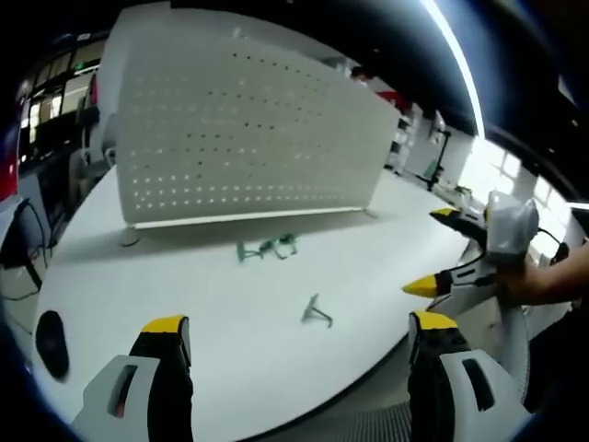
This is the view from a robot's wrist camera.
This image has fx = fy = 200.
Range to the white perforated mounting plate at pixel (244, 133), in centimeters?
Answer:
Roughly 32 cm.
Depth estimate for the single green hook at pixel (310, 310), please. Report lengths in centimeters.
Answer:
Roughly 26 cm.
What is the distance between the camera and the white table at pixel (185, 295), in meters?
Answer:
Roughly 0.23 m.
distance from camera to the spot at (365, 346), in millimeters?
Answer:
Roughly 221 mm.
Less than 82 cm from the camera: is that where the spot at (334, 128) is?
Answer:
Yes.
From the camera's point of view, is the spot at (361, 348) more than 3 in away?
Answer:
Yes.
